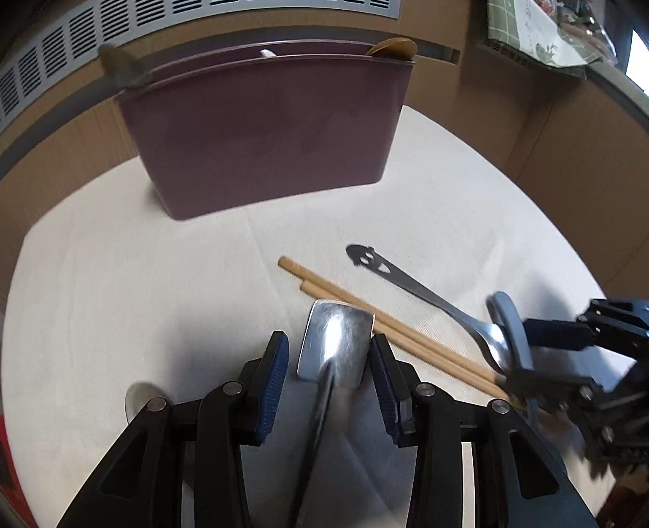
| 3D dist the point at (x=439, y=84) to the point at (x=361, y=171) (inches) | 13 |
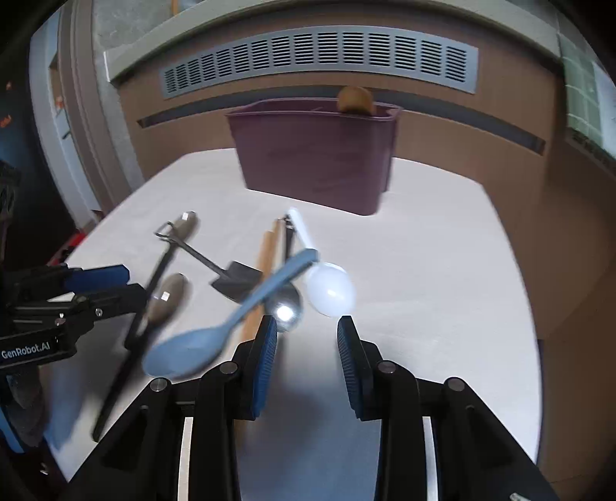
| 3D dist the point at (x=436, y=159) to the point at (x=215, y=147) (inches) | 17 |
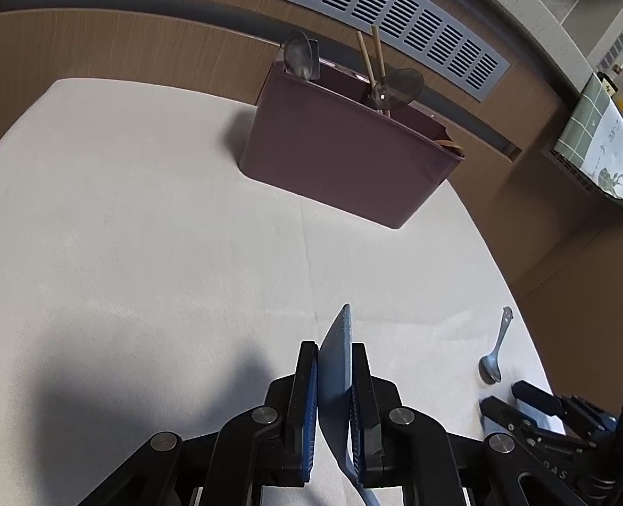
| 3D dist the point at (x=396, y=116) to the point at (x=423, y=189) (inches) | 3 |
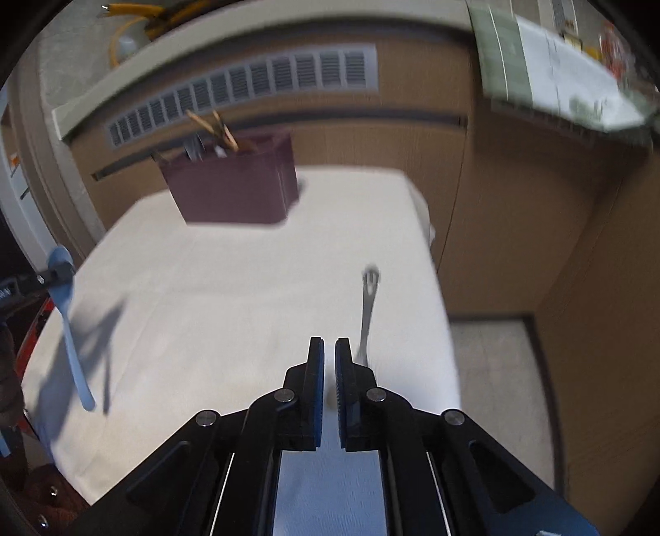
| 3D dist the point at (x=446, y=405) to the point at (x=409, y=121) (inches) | 16 |
